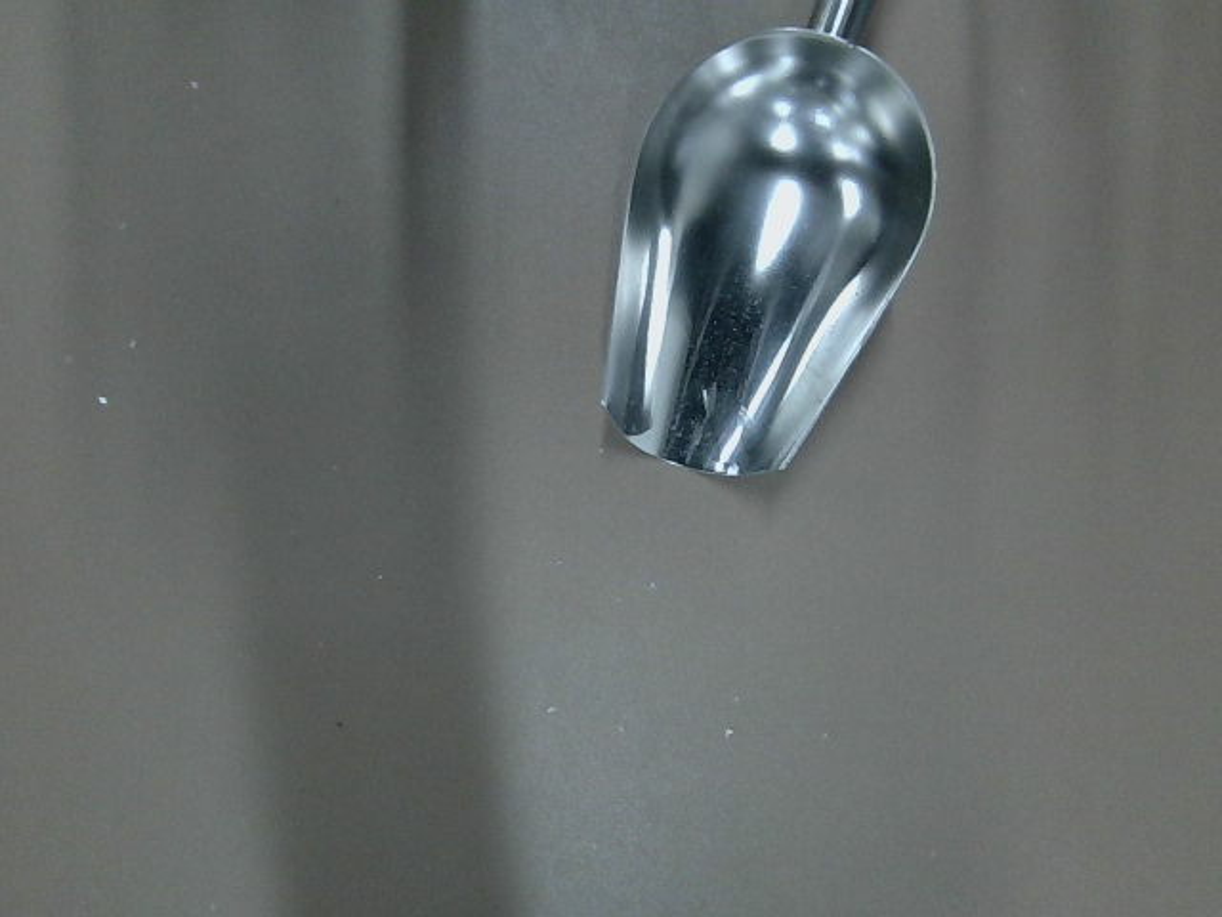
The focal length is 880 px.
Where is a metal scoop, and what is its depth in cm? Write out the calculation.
Pixel: (783, 190)
Endpoints: (631, 206), (910, 261)
Span in the image = √((910 − 631)² + (261 − 206)²) = 284 px
Actual span ≈ 9.7 cm
Distance from the camera = focal length × actual span / span in the image = 880 × 9.7 / 284 = 30.1 cm
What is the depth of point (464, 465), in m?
0.324
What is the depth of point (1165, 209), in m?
0.326
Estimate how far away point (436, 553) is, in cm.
32.5
